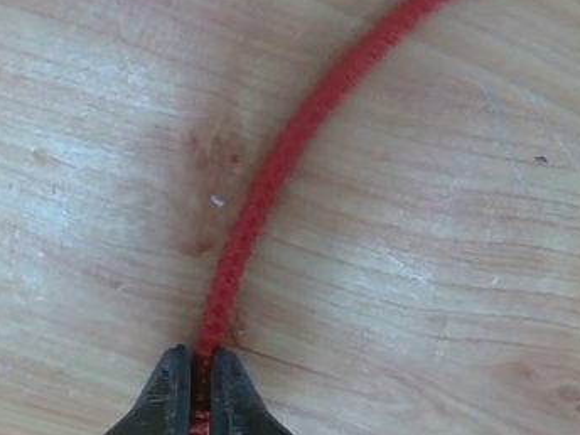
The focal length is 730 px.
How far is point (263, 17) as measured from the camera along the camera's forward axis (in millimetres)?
132

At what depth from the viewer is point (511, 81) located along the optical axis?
13.8cm

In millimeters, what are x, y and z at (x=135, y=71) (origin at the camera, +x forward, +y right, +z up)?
(133, -28, 26)

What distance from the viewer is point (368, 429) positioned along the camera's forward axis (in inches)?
6.08

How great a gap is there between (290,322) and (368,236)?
0.023 metres

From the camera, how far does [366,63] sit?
5.34 inches

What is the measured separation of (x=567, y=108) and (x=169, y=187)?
7.4 cm

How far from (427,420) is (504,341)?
23mm

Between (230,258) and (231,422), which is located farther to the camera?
(230,258)

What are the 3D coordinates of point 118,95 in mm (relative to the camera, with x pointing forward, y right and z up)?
(134, -32, 22)

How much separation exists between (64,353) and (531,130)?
0.101 meters

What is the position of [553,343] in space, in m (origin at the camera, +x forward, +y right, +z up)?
(0.152, 0.053, -0.026)

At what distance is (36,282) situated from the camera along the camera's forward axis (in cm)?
14.2

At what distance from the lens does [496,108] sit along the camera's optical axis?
0.457 ft

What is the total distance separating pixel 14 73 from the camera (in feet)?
0.432

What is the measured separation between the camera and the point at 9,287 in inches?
5.58

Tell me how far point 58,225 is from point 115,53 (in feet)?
0.114

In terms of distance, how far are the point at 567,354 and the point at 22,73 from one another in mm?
120

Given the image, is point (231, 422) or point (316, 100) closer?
point (231, 422)

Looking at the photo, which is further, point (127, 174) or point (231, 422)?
point (127, 174)

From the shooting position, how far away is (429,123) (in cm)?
13.9
